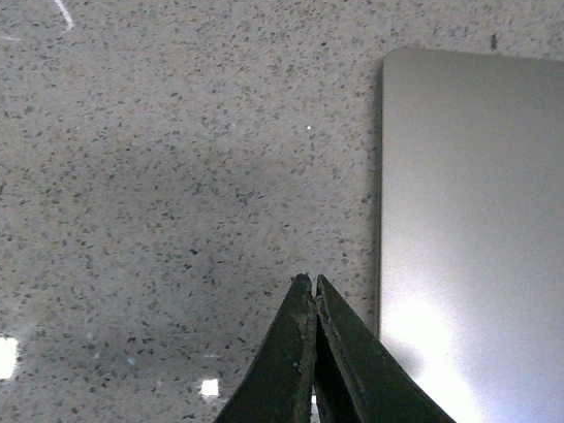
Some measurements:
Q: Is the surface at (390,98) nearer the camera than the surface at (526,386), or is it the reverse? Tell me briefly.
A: The closer one is the surface at (526,386).
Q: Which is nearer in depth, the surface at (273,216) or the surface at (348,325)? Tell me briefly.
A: The surface at (348,325) is nearer the lens.
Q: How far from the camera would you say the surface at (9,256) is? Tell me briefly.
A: 17.3cm.
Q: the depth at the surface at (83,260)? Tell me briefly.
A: It's about 17.5cm away.
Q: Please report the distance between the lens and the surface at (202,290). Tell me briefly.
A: Depth: 17.6cm.
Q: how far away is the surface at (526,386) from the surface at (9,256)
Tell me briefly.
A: About 22.1cm, straight-line.
